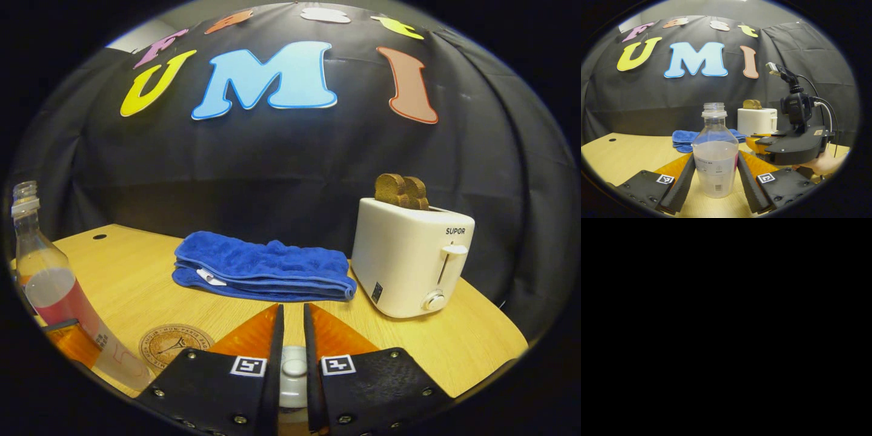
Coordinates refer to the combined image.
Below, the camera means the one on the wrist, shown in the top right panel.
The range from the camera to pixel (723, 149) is 0.10 m.
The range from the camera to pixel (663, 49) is 0.41 m.
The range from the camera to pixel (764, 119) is 0.41 m.
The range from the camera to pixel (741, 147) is 0.40 m.
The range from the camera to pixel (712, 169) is 0.09 m.
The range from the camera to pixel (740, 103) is 0.59 m.
